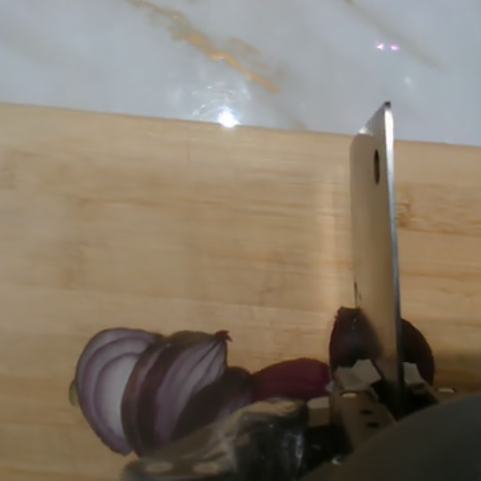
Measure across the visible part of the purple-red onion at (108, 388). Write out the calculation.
Real size: about 4.3 cm
Opposite edges: (97, 433), (123, 329)
Size in pixels = sqrt((123 - 97)^2 + (433 - 329)^2) = 107 px
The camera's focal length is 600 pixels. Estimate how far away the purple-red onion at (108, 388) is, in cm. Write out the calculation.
Depth = focal length * real size / size in pixels = 600 * 4.3 / 107 = 24.1 cm
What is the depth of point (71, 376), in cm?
26.4
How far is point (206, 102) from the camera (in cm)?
28.3
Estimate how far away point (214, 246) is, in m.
0.26
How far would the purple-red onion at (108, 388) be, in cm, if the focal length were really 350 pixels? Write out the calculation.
Depth = focal length * real size / size in pixels = 350 * 4.3 / 107 = 14.1 cm
